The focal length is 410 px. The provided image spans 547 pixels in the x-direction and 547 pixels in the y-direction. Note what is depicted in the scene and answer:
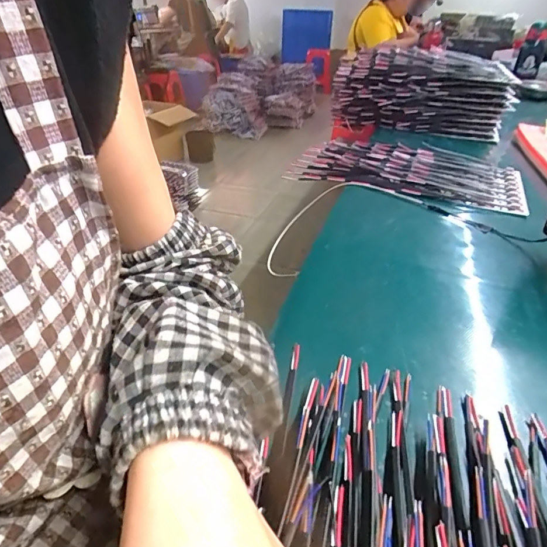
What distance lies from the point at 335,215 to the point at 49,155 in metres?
0.435

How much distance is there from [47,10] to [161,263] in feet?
0.509

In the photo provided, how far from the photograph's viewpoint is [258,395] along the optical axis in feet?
0.692

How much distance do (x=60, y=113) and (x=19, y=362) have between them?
0.104 metres

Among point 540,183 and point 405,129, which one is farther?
point 405,129

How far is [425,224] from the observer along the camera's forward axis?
0.551 meters

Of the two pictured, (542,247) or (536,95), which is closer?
(542,247)

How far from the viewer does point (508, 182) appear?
67.6cm

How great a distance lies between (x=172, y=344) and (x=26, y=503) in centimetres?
12.4

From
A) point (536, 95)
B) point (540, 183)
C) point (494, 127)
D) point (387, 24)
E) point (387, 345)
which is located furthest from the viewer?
point (387, 24)

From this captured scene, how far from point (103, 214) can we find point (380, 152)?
2.083ft

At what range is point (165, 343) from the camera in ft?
0.616

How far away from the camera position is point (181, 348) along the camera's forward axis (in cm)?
18.6

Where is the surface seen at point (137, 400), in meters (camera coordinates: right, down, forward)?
(-0.060, 0.055, 0.179)

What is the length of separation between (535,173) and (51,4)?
80.3 centimetres

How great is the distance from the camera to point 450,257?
0.486m

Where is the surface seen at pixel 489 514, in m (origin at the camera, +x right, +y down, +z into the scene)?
(0.116, 0.129, 0.221)

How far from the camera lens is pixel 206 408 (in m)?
0.178

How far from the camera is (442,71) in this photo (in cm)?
85.1

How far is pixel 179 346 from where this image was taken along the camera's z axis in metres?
0.188

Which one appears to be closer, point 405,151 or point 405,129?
point 405,151

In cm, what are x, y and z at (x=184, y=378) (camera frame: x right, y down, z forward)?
(-4.0, 4.7, 18.5)

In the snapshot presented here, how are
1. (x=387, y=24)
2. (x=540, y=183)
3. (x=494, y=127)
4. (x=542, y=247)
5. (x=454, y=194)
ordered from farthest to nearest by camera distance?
(x=387, y=24), (x=494, y=127), (x=540, y=183), (x=454, y=194), (x=542, y=247)
